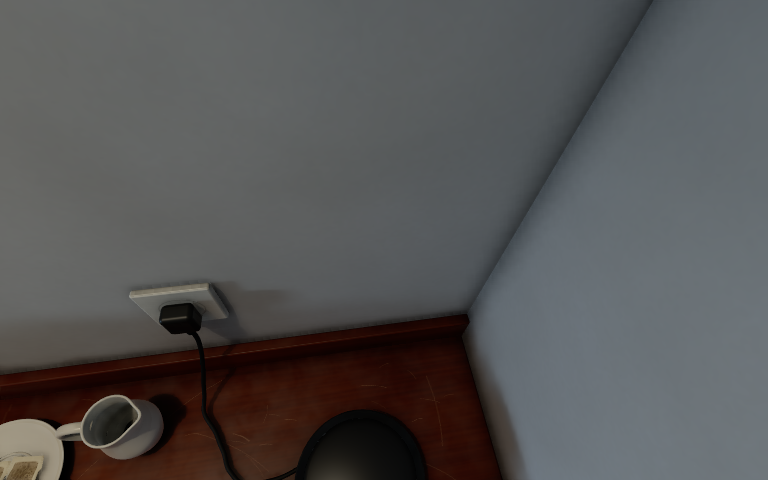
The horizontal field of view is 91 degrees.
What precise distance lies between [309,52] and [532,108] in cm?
17.7

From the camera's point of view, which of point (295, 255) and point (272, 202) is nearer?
point (272, 202)

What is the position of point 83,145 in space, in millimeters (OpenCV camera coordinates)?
(-208, -65, 263)

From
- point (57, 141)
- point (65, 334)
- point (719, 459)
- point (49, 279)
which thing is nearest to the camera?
point (719, 459)

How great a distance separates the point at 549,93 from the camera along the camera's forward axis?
292mm

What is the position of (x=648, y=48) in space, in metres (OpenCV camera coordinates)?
(0.175, -0.126, 0.251)

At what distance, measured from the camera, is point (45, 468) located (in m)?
0.52

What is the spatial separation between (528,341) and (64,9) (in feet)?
1.58

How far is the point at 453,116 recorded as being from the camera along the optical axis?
0.29m

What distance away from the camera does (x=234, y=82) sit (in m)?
0.24

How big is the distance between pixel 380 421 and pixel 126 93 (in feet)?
1.71

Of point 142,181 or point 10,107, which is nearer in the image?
point 10,107

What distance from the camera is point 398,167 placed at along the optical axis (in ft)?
1.09

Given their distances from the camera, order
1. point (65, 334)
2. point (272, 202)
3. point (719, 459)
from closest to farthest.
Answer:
point (719, 459)
point (272, 202)
point (65, 334)

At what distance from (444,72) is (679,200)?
0.17m

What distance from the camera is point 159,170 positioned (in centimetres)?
29.2

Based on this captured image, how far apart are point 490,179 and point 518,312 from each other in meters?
0.19

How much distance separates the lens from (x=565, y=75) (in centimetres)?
28.1

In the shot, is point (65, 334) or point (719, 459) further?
point (65, 334)

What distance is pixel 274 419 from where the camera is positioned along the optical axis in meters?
0.58

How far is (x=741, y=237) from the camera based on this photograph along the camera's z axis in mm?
206

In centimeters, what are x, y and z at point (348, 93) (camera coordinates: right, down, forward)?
(-2.5, -10.2, 26.4)

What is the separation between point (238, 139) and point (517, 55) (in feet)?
0.68
